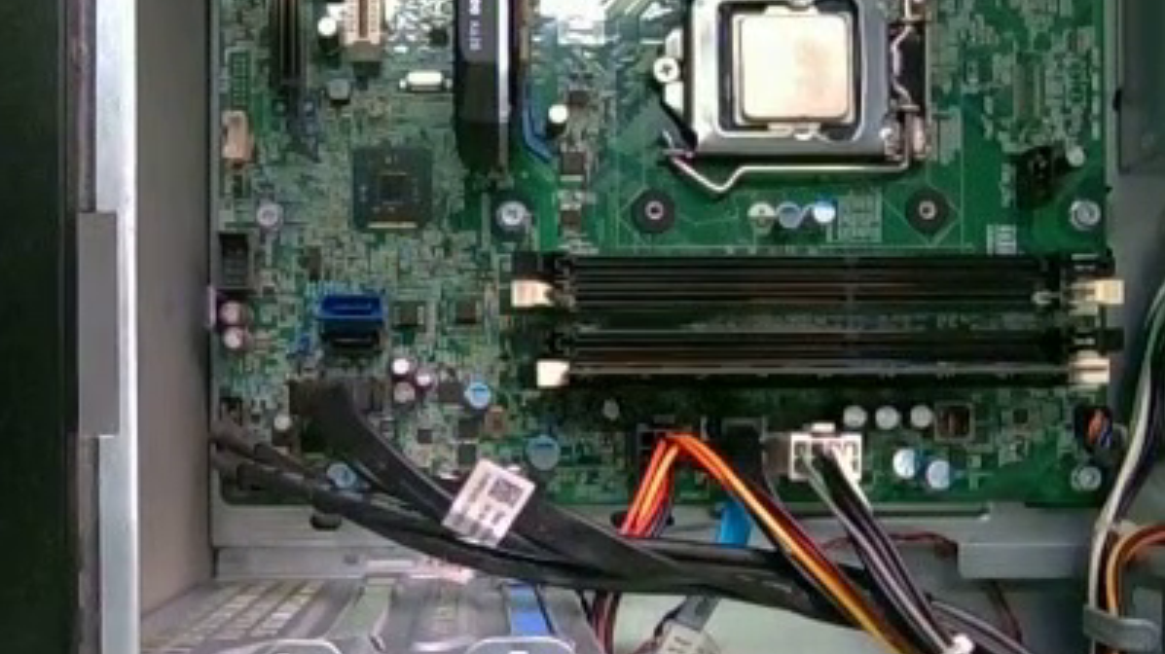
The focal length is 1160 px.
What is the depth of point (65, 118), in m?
0.159
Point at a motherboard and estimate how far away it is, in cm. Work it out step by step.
Location: (661, 97)
Edges: (220, 113), (1105, 113)
Span in the image = 1105 - 220 = 885 px
True span: about 24.2 cm
Distance = focal length * true span / span in the image = 1160 * 24.2 / 885 = 31.7 cm
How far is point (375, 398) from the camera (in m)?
0.310
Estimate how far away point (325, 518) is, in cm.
32.2
